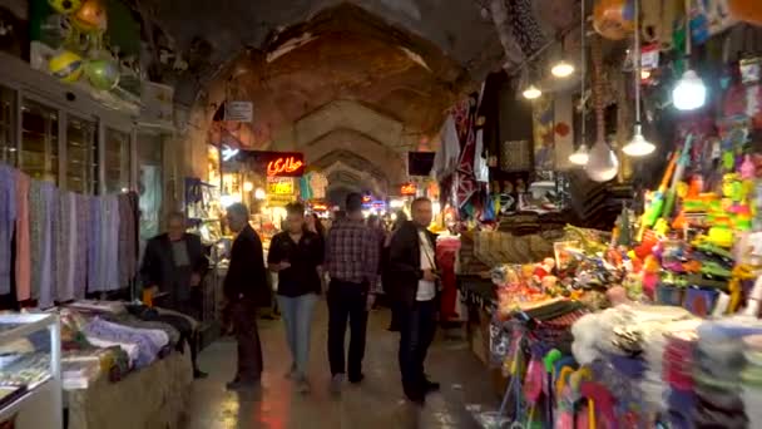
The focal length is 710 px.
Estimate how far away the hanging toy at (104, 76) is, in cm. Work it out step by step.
Opposite edges: (85, 74), (120, 74)
Actual size: about 27.5 cm
Size in pixels = 120 - 85 = 35 px
Depth = focal length * actual size / size in pixels = 710 * 27.5 / 35 = 557.9 cm
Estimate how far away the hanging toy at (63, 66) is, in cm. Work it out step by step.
Opposite edges: (47, 65), (83, 65)
Actual size: about 26.6 cm
Size in pixels = 83 - 47 = 36 px
Depth = focal length * actual size / size in pixels = 710 * 26.6 / 36 = 524.6 cm
